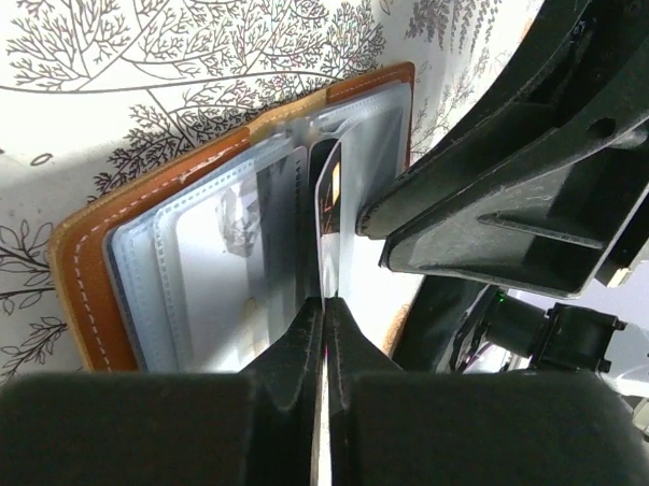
Input: I need to know: is point (502, 300) over 20 centimetres from the camera? Return a boolean.
Output: true
Input: Point (136, 336): more than 18 centimetres from the lens or not? Return a boolean.
Output: false
Input: Okay, point (212, 271) versus point (432, 49): which one's closer to the camera?
Output: point (212, 271)
Input: How far does point (258, 36) lie from the point of view of this shot, in cm? Number only.
Output: 12.0
Input: Which has the larger depth value, point (504, 58) or point (415, 184)?
Output: point (504, 58)
Input: distance point (502, 300) and point (258, 36)
[cm] Number only.
Output: 48.9
